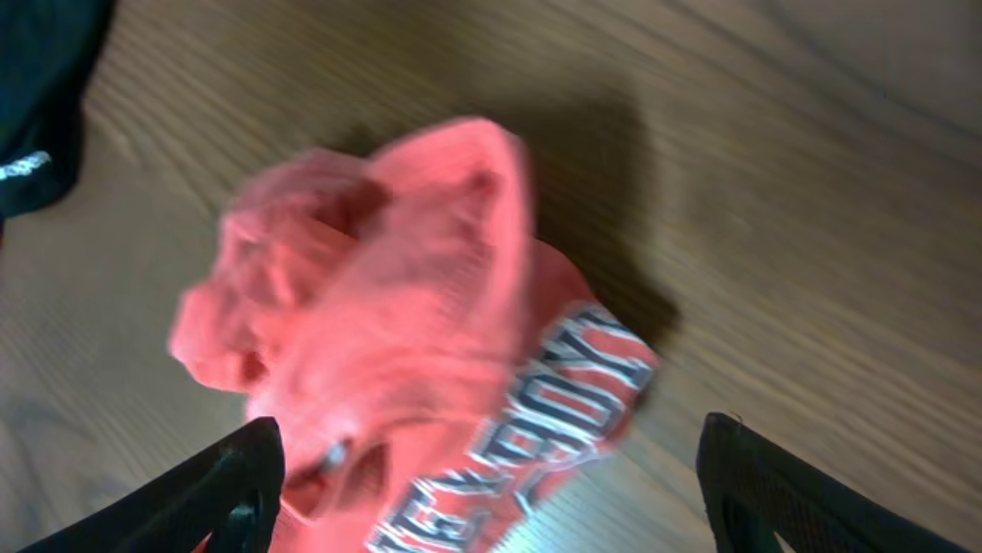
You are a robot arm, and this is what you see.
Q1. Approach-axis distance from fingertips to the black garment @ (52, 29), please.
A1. 0.310 metres.

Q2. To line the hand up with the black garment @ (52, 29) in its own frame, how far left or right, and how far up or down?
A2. 0.305 metres to the left, 0.083 metres up.

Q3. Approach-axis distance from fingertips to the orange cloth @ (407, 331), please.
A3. 0.070 metres.

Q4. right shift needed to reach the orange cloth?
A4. No.

